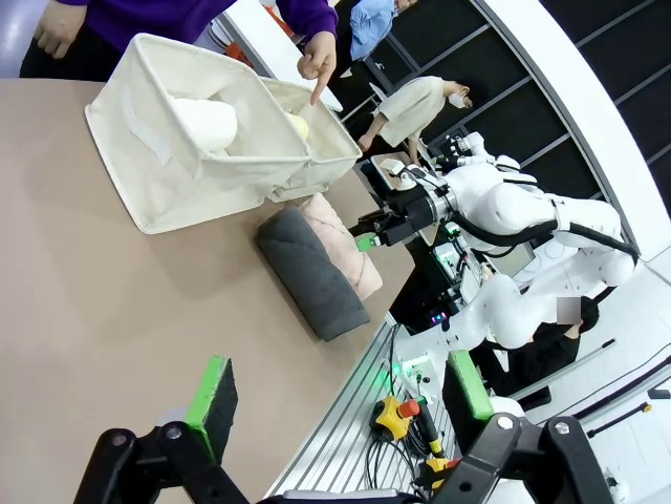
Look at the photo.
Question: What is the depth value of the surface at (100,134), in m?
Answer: 0.41 m.

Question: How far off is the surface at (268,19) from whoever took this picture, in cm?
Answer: 161 cm.

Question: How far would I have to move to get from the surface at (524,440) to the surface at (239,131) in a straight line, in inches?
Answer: 25 in.

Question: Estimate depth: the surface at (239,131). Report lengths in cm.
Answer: 63 cm.

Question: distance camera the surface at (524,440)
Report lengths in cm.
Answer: 9 cm.

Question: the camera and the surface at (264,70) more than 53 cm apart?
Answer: Yes.

